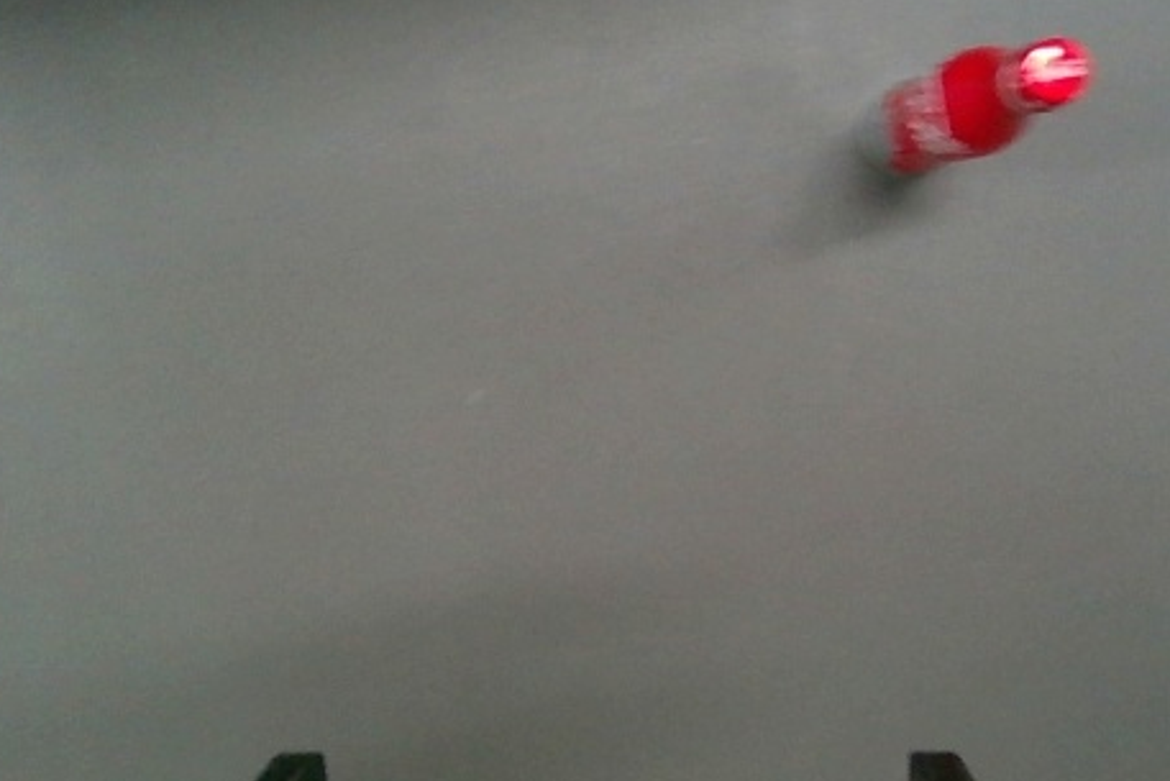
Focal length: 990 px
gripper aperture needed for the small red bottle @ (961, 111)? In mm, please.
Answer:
Approx. 50 millimetres.
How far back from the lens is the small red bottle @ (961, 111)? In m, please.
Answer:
Approx. 0.466 metres.
